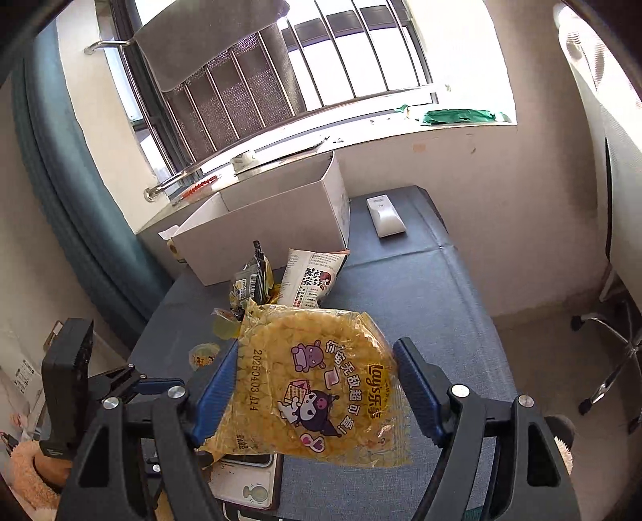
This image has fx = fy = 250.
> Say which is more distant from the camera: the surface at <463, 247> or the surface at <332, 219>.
surface at <463, 247>
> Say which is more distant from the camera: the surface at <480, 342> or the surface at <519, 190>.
surface at <519, 190>
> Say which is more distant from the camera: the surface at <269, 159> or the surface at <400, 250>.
surface at <269, 159>
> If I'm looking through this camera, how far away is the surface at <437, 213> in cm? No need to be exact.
51
